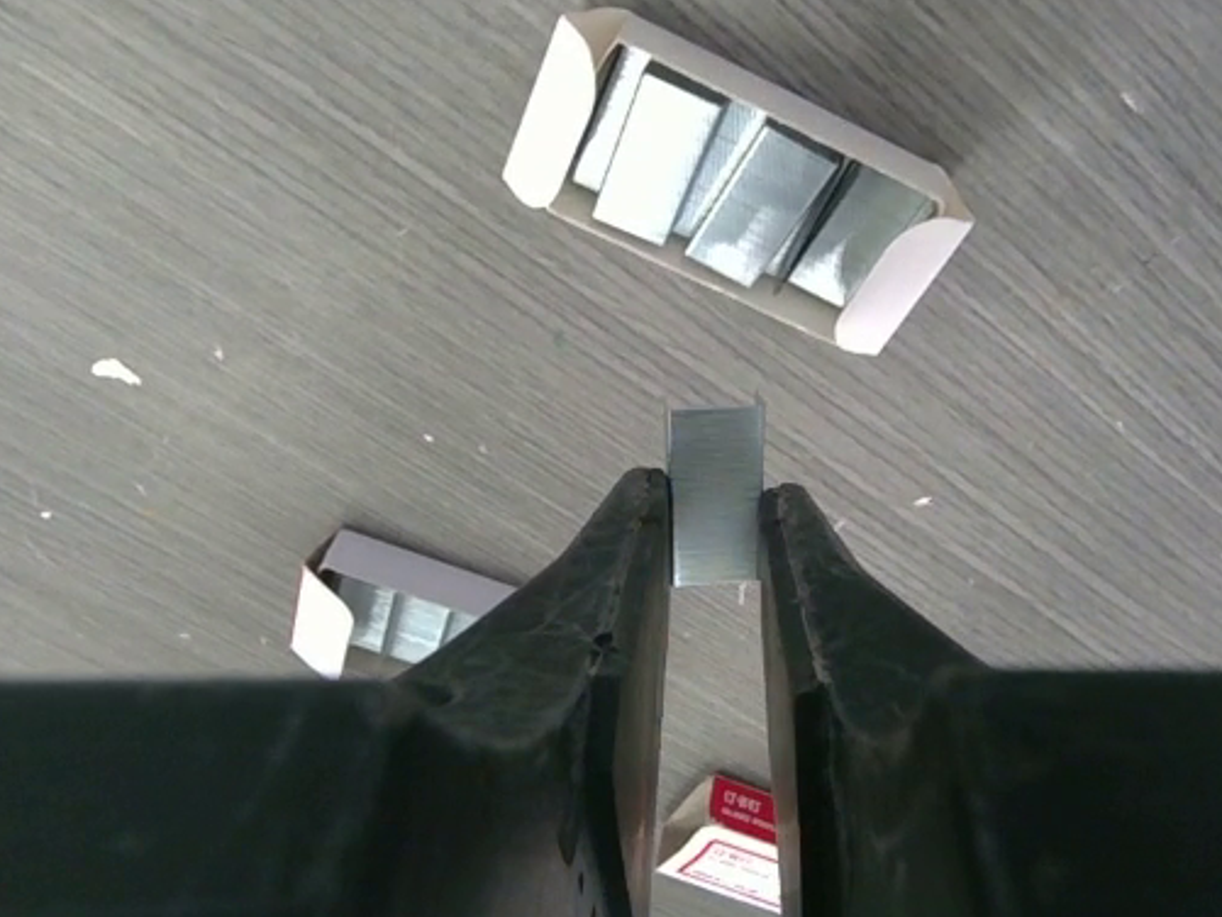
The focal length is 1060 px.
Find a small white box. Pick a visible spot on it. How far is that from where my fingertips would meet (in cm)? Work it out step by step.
Where the fingertips would meet: at (714, 497), depth ~ 14.9 cm
Small white box: at (852, 325), depth ~ 16.6 cm
Ahead = object depth - fingertip depth = 16.6 - 14.9 = 1.7 cm
Right of the fingertips ~ 2.1 cm
Down from the fingertips ~ -2.5 cm
Total distance = sqrt(ahead**2 + right**2 + down**2) = sqrt(1.7**2 + 2.1**2 + (-2.5)**2) = 3.7 cm
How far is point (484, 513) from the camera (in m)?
0.234
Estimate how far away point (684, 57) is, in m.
0.150
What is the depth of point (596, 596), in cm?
9.6
